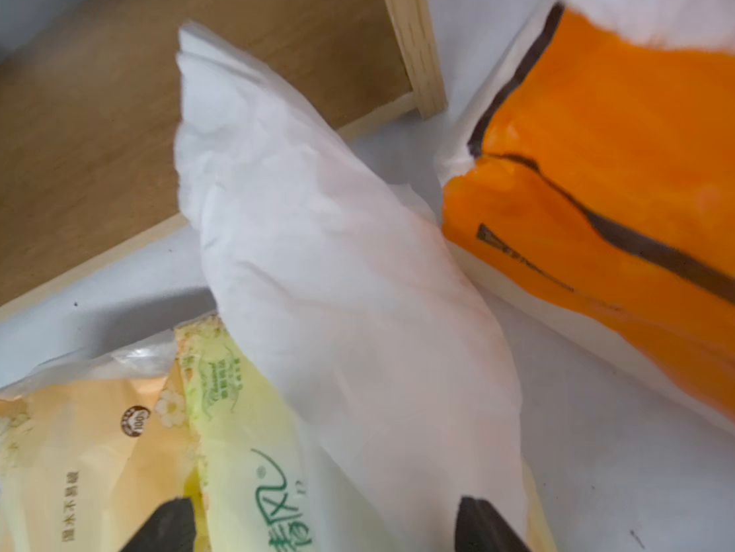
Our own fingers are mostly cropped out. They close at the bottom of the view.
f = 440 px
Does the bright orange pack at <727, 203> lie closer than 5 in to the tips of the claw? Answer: yes
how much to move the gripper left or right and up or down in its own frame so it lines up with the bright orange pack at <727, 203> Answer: 2.7 in to the right / 2.5 in up
